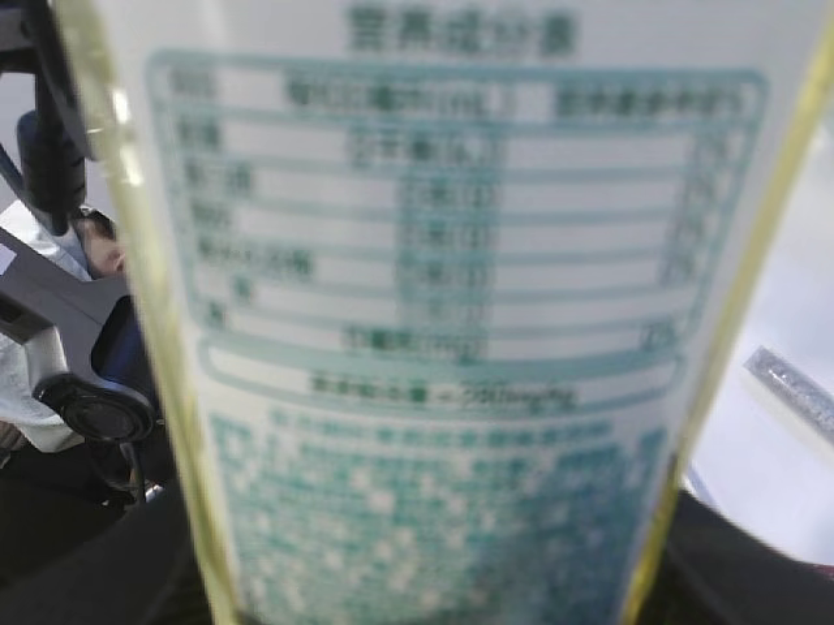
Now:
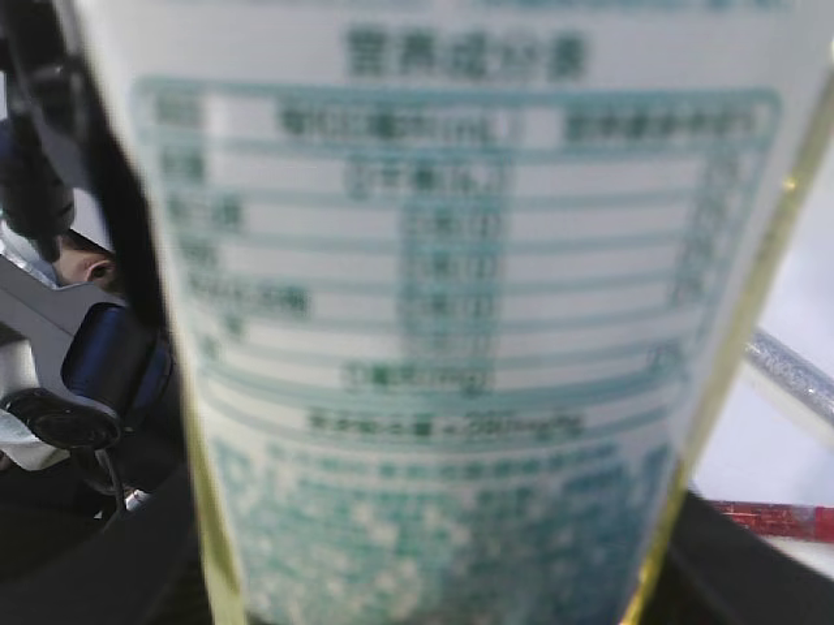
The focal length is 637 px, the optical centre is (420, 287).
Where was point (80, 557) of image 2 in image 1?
on the gripper
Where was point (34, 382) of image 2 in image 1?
[64, 367]
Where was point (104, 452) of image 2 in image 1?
[130, 445]
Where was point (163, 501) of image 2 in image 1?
on the gripper
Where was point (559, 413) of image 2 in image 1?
moved
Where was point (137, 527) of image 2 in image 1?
on the gripper
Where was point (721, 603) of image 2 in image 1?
on the gripper
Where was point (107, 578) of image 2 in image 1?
on the gripper
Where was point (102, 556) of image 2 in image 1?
on the gripper
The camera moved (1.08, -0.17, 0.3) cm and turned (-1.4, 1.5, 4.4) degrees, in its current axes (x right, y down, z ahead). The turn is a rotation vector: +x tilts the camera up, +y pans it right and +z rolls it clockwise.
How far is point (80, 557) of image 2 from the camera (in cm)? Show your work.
Same point in image 1: it moves with the camera, so can't triangulate
Depth by eye: about 7.2 cm
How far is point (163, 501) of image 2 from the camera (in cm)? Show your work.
Same point in image 1: it moves with the camera, so can't triangulate
Depth by eye: about 8.4 cm
